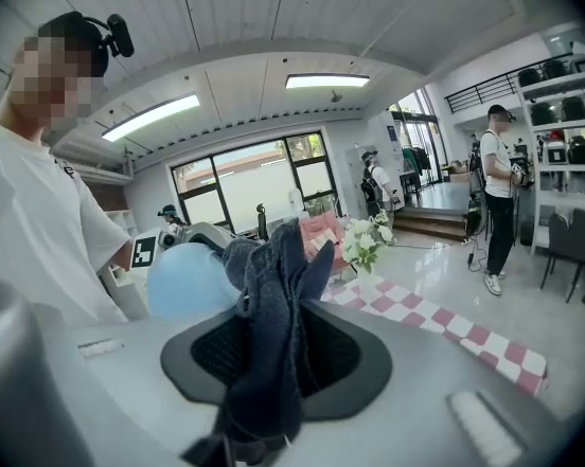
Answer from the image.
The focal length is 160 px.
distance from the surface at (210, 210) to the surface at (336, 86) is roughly 3.49 m
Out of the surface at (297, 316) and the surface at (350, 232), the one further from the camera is the surface at (350, 232).
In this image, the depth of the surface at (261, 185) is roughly 3.36 m.
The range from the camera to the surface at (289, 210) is 3.58 m.
